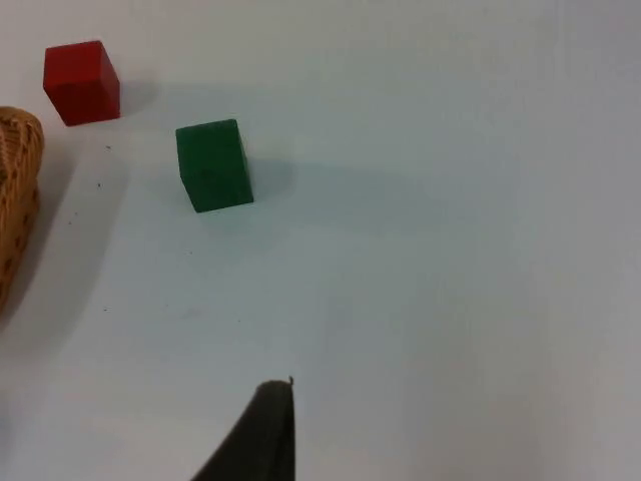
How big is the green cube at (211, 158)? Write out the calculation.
Real size ≈ 6.7 cm
Edge pixels: (204, 124), (221, 208)
Size in the image = √((221 - 204)² + (208 - 124)²) = 86 px
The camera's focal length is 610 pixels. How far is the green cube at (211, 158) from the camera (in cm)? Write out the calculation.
Depth = focal length × real size / size in the image = 610 × 6.7 / 86 = 47.5 cm
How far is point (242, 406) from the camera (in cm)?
41.6
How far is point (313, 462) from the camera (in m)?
0.40
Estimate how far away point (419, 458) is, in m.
0.39
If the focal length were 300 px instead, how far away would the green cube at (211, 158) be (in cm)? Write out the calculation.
Depth = focal length × real size / size in the image = 300 × 6.7 / 86 = 23.4 cm
